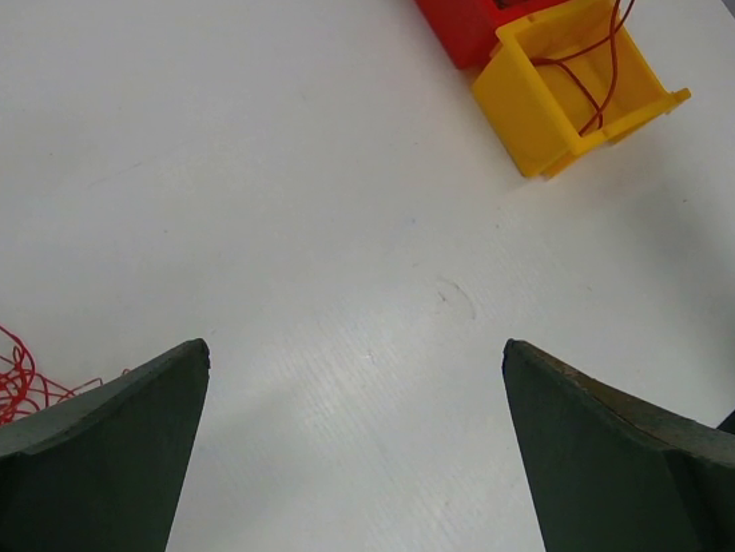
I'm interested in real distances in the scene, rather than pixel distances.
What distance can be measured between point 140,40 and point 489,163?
1.012ft

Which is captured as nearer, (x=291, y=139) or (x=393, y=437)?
(x=393, y=437)

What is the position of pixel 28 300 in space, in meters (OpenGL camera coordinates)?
(-0.231, -0.016, -0.351)

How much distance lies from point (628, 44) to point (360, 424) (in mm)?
427

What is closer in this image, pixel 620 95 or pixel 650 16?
pixel 620 95

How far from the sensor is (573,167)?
49.7 centimetres

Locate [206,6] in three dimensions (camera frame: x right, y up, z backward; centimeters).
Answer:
(-13.5, 22.6, -44.1)

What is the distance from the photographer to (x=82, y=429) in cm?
8.2

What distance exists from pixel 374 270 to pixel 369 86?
0.546 feet

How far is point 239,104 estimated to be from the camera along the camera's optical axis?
1.398 ft

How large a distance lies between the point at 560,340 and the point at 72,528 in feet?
1.397

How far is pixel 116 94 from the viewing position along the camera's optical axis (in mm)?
402

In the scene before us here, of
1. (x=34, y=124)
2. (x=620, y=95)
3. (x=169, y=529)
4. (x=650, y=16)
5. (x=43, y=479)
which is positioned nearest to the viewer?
(x=43, y=479)

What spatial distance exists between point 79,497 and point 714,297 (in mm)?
567

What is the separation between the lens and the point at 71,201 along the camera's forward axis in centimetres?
37.4

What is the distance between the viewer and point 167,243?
15.12 inches

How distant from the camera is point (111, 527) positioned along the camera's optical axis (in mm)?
90

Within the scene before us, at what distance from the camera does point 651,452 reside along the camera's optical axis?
0.241 ft

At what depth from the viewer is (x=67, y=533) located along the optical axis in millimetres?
76

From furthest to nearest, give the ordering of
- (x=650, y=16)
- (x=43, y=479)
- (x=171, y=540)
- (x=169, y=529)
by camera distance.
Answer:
(x=650, y=16) > (x=171, y=540) > (x=169, y=529) > (x=43, y=479)

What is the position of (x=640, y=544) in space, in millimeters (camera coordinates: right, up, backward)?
(41, -40, -76)

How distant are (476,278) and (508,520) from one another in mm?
192
